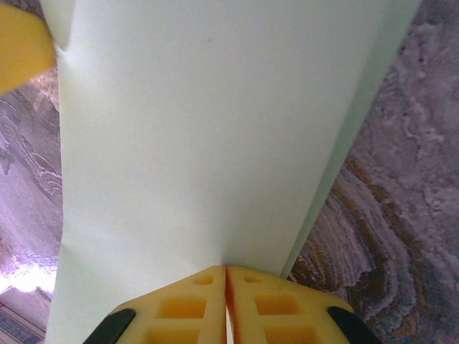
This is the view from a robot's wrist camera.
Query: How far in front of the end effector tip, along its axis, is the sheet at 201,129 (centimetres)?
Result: Approx. 0.5 cm.
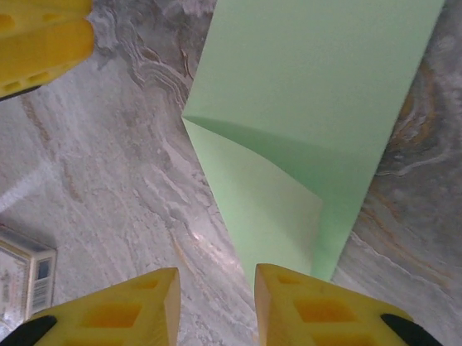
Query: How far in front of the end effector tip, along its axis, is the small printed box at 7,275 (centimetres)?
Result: Approx. 10.2 cm.
